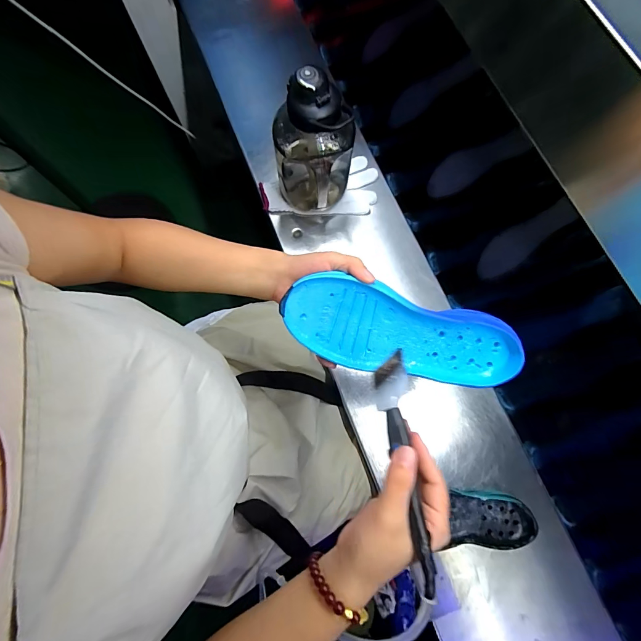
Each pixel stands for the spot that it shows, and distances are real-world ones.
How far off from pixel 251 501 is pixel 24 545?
30.2 centimetres

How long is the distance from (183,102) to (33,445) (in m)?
1.37

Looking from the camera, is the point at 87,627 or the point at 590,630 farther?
the point at 590,630

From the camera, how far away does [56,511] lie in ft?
0.55

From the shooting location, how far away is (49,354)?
191mm

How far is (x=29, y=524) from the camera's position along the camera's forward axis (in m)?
0.16

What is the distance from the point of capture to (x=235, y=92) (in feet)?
2.57

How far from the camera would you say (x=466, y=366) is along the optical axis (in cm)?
38.5

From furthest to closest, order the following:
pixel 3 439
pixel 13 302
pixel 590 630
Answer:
pixel 590 630, pixel 13 302, pixel 3 439

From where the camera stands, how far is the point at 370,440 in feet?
2.35

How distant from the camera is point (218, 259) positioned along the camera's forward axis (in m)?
0.38

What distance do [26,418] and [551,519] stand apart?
0.67 metres

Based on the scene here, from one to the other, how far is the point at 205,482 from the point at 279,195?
54.0 centimetres

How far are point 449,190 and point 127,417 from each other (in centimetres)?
71.6

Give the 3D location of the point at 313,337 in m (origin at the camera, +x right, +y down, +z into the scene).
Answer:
(-0.007, 0.017, 0.365)

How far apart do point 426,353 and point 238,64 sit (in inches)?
31.88

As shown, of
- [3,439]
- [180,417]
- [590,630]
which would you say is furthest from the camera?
[590,630]

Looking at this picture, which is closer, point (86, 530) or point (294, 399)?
point (86, 530)

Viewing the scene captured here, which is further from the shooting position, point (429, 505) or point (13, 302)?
point (429, 505)

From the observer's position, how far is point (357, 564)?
0.26 meters

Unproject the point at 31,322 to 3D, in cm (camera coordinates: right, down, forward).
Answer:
(-15.7, 0.1, 19.3)

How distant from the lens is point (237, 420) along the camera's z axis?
31.0 cm

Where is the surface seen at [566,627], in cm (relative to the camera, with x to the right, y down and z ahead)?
(34.8, 43.3, 50.1)
